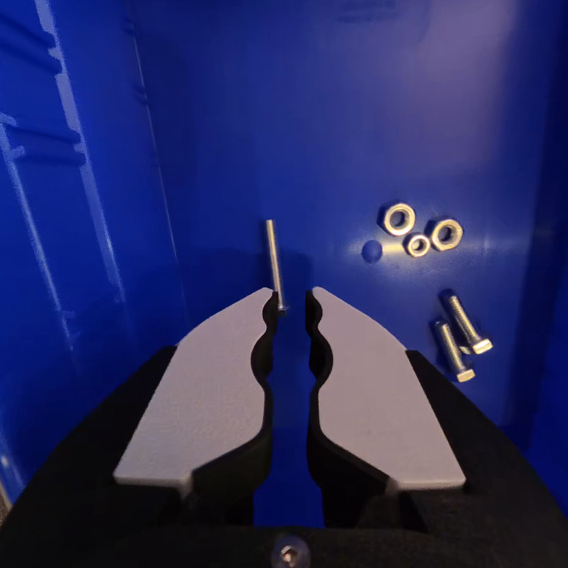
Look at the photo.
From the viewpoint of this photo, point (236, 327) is 103 mm away.
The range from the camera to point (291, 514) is 204 mm.
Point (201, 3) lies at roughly 143 mm from the camera.
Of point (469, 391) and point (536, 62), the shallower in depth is point (536, 62).
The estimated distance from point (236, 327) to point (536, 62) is 159 mm.
